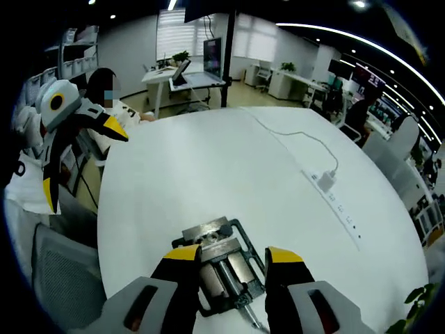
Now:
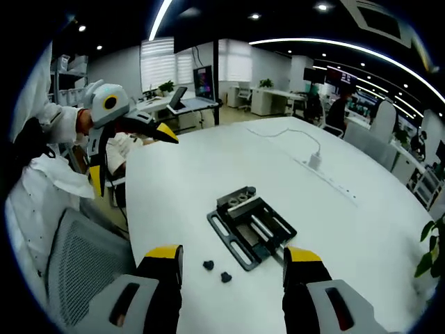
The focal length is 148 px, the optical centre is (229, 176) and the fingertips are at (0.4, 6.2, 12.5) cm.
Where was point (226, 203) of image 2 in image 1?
[192, 239]
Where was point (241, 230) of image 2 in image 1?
[205, 277]
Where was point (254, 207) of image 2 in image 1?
[225, 252]
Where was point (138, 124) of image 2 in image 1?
[89, 119]
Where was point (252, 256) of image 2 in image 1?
[213, 304]
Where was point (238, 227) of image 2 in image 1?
[202, 272]
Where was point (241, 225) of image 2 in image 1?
[207, 271]
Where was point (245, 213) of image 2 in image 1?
[213, 258]
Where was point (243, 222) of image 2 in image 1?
[209, 266]
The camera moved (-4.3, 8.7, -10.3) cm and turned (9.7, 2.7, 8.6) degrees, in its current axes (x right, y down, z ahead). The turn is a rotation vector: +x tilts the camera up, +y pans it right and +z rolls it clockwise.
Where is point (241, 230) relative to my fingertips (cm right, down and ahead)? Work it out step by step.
Same point in image 1: (205, 277)
Lens distortion: too large to triangulate
Depth by eye ≈ 26.2 cm
Right of the camera ≈ 2.3 cm
Down from the camera ≈ 10.0 cm
From the fingertips = (right, down, depth) - fingertips = (2.3, 10.0, 26.2) - (0.4, 6.2, 12.5) = (1.9, 3.8, 13.7) cm
Is that point where the fingertips would close? no
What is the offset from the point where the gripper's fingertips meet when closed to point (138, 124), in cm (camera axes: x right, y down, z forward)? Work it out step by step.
Same point in image 1: (89, 119)
Lens distortion: too large to triangulate
Depth by eye ≈ 22.2 cm
Right of the camera ≈ -16.8 cm
Down from the camera ≈ -9.7 cm
From the fingertips = (right, down, depth) - fingertips = (-16.8, -9.7, 22.2) - (0.4, 6.2, 12.5) = (-17.2, -15.9, 9.7) cm
Is that point where the fingertips would close? no
